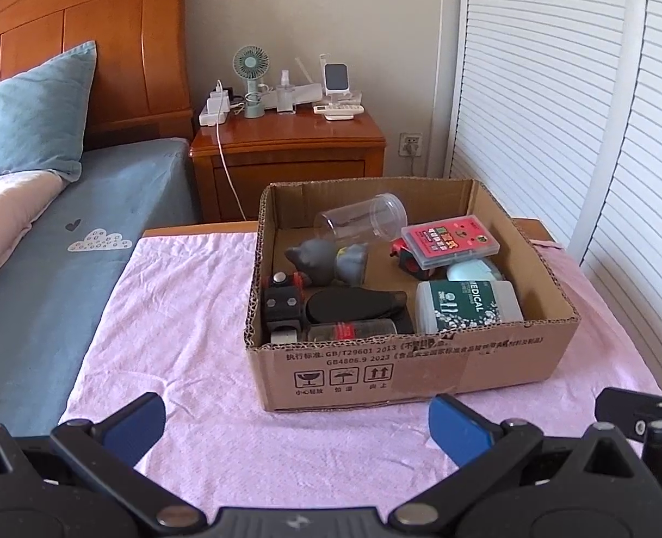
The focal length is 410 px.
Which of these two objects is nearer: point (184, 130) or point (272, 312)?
point (272, 312)

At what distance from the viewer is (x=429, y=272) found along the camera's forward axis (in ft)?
1.280

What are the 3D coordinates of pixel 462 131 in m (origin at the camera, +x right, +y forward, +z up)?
(0.440, 1.241, 0.456)

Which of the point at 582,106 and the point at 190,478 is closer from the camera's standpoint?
the point at 190,478

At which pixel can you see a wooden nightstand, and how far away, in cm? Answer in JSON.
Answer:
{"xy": [291, 148], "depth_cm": 92.9}

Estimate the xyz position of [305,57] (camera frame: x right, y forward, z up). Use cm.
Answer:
(-6.7, 114.8, 66.4)

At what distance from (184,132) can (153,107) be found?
11.8 cm

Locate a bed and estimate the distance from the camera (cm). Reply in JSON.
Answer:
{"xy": [30, 273], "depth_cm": 55.5}

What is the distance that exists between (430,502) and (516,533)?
1.7cm

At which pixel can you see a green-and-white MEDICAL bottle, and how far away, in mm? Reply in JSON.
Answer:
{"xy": [465, 305], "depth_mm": 308}

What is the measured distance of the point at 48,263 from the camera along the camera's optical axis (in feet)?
1.906

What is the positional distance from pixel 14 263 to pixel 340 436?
67.2 centimetres

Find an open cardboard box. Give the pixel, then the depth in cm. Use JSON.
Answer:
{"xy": [406, 371], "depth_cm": 27.5}

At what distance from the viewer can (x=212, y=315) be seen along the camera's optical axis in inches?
14.87

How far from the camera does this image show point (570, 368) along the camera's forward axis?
32.4 cm

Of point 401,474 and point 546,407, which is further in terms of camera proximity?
point 546,407

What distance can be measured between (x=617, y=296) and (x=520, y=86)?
569 millimetres

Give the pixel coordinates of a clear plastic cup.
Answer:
(365, 218)

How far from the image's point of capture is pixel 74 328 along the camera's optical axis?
47.0cm

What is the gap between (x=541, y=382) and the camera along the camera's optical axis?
0.312 metres

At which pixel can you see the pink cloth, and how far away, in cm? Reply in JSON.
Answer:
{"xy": [193, 371], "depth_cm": 32.0}

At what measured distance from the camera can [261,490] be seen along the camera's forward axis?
24.3cm

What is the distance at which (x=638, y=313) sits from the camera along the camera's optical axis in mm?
514
